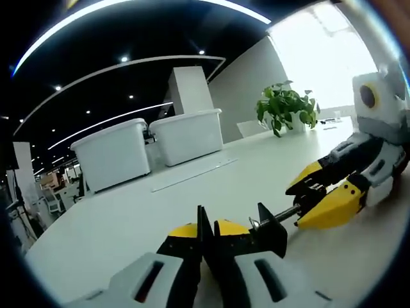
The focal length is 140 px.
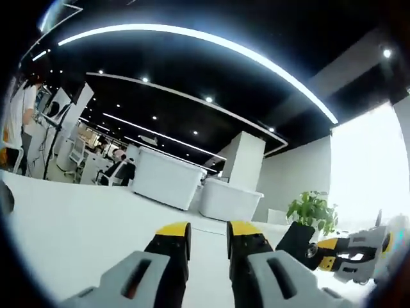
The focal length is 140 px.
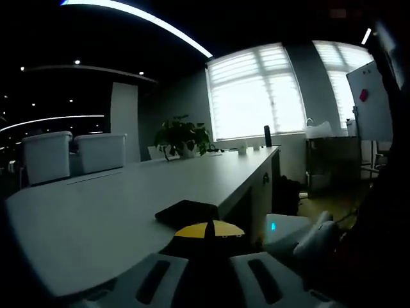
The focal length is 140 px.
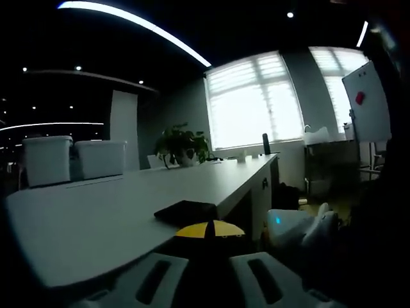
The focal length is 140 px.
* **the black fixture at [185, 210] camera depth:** 135 millimeters
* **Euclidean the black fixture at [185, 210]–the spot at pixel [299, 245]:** 116 millimeters
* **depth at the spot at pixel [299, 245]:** 69 millimeters
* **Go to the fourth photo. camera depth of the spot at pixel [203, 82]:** 2679 millimeters
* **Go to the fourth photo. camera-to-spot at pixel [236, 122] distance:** 2379 millimeters
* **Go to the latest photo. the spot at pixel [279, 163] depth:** 1988 millimeters
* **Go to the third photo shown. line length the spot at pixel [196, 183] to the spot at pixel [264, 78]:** 2433 millimeters
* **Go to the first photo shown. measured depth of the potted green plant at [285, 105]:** 616 millimeters
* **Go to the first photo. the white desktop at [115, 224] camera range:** 180 millimeters
